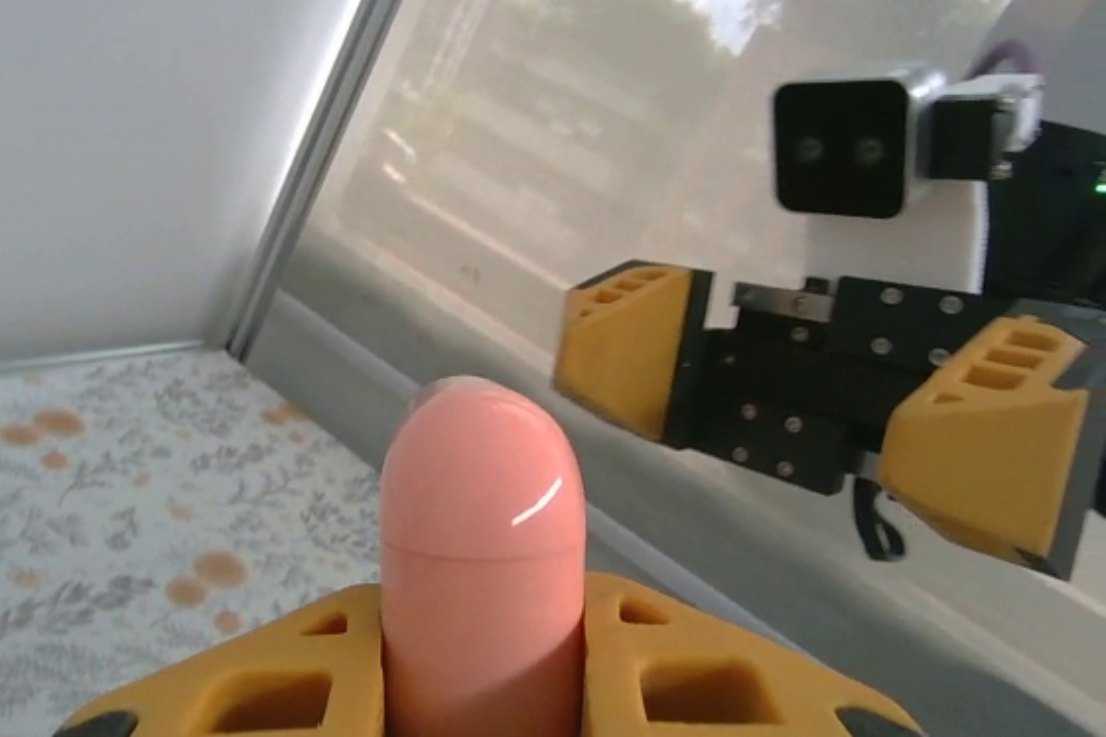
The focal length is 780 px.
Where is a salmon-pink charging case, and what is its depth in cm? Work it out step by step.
Pixel: (482, 521)
Opposite edges: (381, 591), (582, 591)
Apparent size = 582 - 381 = 201 px
Physical size: about 2.0 cm
Depth = focal length * physical size / apparent size = 780 * 2.0 / 201 = 7.8 cm
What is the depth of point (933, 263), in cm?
23.2
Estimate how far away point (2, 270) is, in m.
0.69
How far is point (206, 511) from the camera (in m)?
0.65
